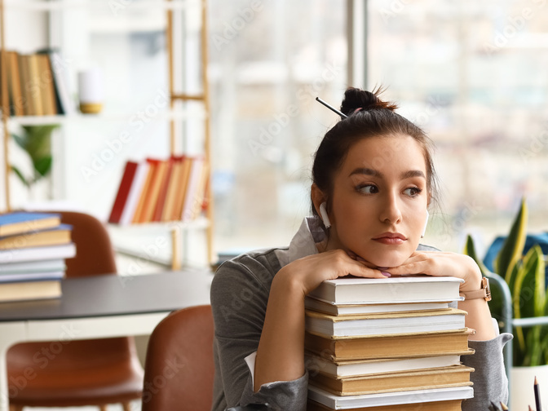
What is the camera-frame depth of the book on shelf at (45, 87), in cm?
405.9
